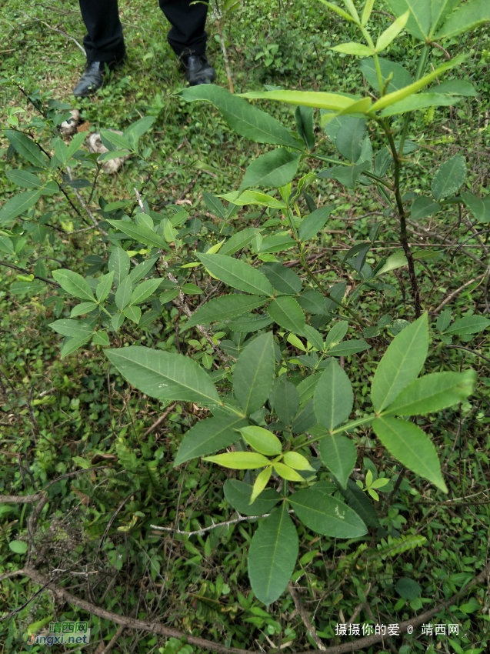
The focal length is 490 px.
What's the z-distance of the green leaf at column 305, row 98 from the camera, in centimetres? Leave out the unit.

33.4

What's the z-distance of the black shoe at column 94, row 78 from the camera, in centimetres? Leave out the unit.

172.6

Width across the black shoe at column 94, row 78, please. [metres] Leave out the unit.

0.094

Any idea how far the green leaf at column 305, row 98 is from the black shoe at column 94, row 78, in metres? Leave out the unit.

1.672

